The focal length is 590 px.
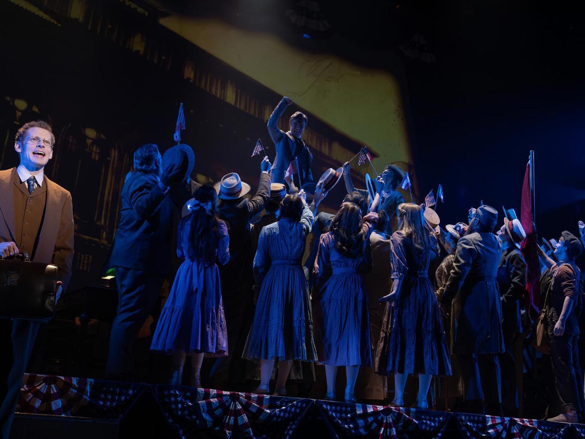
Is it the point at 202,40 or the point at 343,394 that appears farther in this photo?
the point at 202,40

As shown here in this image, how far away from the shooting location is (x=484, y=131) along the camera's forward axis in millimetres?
10105

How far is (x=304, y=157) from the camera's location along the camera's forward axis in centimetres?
679

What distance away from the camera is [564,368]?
6.03 meters

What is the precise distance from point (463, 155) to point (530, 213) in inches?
111

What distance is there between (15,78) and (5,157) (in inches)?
34.8

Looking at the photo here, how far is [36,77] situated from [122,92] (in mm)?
988

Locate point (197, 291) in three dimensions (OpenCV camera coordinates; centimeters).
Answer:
(-77, 58, 477)

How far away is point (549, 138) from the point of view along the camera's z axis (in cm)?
1025

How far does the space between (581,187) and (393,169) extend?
538 cm

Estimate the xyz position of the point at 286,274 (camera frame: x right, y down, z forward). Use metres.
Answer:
(-0.05, 0.47, 5.03)

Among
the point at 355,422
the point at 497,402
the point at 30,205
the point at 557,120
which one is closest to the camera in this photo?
the point at 30,205

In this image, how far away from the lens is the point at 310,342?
4.96 m

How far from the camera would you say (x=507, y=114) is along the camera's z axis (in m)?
10.2

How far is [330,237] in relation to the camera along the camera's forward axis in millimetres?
5276

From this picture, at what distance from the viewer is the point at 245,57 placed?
8380mm

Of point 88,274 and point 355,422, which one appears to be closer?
point 355,422

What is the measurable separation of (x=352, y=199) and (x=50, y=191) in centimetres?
267

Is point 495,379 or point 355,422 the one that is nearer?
point 355,422

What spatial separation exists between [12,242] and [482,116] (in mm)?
8538

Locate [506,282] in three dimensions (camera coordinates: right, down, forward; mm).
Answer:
(2394, 706, 6625)

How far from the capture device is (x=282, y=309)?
16.0 ft

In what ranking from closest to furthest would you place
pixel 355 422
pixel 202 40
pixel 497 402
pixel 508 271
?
pixel 355 422 → pixel 497 402 → pixel 508 271 → pixel 202 40
